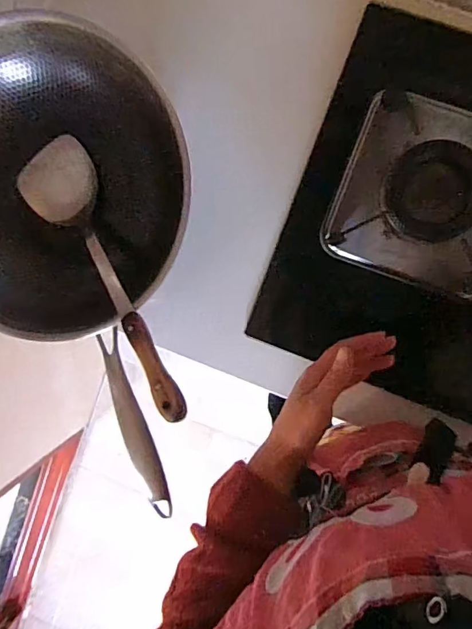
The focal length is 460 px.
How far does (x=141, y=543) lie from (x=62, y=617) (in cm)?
33.9

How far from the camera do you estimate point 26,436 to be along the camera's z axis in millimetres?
1136

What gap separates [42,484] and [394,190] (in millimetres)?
1437

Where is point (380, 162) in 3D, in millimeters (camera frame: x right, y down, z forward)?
(180, -190, 569)

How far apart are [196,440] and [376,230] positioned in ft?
4.155

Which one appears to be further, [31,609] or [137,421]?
[31,609]

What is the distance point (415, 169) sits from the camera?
1.841 ft

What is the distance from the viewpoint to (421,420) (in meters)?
0.606

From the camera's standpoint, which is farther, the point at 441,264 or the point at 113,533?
the point at 113,533

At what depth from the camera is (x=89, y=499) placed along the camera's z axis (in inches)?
61.56

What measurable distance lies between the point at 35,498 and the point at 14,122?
1.338 metres

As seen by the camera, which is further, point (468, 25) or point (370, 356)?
point (468, 25)

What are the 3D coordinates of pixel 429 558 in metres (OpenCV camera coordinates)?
(0.103, 0.130, 0.243)

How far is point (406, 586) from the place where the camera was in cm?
22.6

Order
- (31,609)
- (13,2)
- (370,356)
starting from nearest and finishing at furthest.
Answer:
(370,356), (13,2), (31,609)

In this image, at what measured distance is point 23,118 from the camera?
53.8 centimetres

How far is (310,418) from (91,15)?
0.640m

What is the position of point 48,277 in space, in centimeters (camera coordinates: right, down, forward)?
(-24.0, -4.7, 58.3)

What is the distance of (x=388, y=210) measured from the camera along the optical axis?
577 millimetres

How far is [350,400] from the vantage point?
621mm

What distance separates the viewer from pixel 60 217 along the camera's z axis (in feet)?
1.899

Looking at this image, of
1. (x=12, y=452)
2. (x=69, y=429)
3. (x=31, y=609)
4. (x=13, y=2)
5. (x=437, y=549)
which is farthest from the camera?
(x=31, y=609)

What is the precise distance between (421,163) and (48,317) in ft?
1.648
